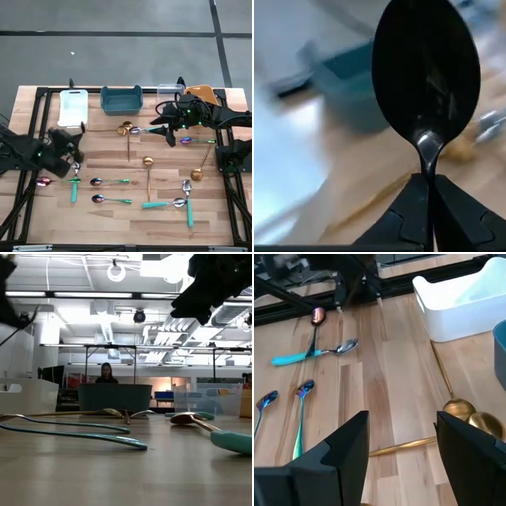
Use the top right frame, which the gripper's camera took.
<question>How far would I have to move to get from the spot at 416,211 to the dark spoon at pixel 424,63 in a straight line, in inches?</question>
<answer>Straight line: 2.4in.</answer>
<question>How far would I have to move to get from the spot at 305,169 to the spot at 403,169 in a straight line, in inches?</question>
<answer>Straight line: 4.4in.</answer>
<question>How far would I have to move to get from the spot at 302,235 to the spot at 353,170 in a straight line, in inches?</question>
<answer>Straight line: 3.7in.</answer>
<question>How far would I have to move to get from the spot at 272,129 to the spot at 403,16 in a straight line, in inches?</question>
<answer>Straight line: 9.8in.</answer>
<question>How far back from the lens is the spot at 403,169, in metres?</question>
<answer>Its depth is about 0.329m.</answer>
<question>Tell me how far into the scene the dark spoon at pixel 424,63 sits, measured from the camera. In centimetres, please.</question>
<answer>Estimated at 10.9cm.</answer>
